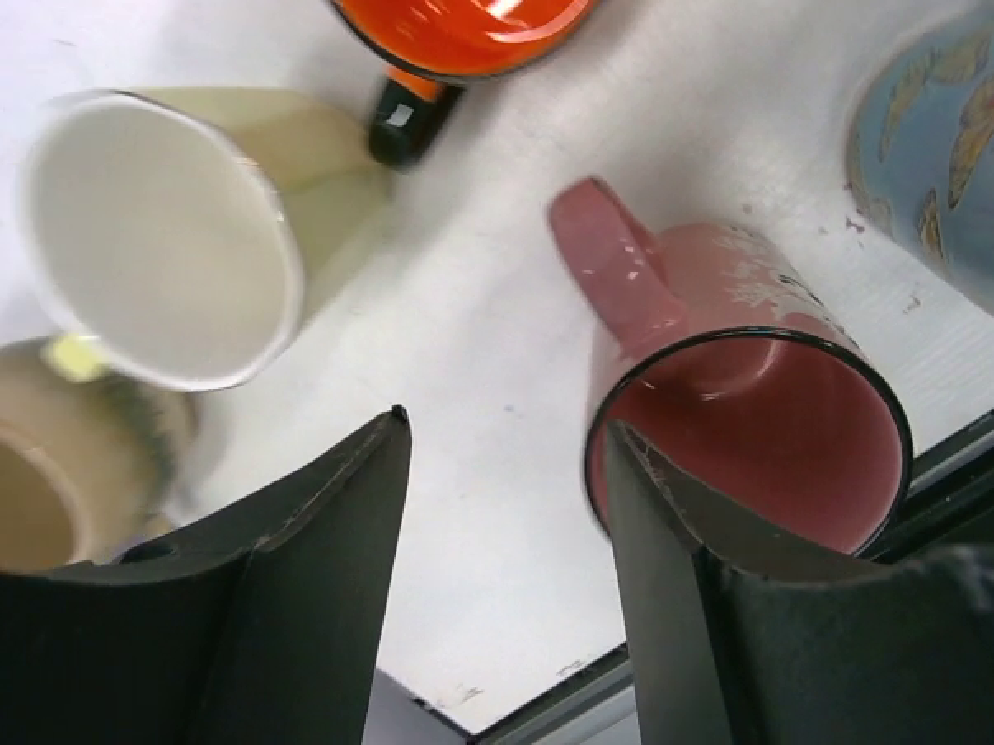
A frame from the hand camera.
Is it wrong to say that the pink mug @ [722, 361] sits right of the yellow handle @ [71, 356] from the camera's point of view? No.
If this photo were flipped upside down, would the pink mug @ [722, 361] appear above the patterned mug @ [950, 159]? Yes.
Trimming the picture from its right side, which would disappear sooner: the yellow handle or the pink mug @ [722, 361]? The pink mug.
A robot must reject the incorrect claim about distance to the camera. Which does it reject: the pink mug @ [722, 361] is nearer or the patterned mug @ [950, 159] is nearer? The pink mug is nearer.
With x growing to the right, is centre_x minus the patterned mug @ [950, 159]'s x less than zero? Yes.
Suppose we store range-from-camera for the pink mug @ [722, 361] and the patterned mug @ [950, 159]. Which gets the minimum of the two ranges, the patterned mug @ [950, 159] or the pink mug @ [722, 361]? The patterned mug.
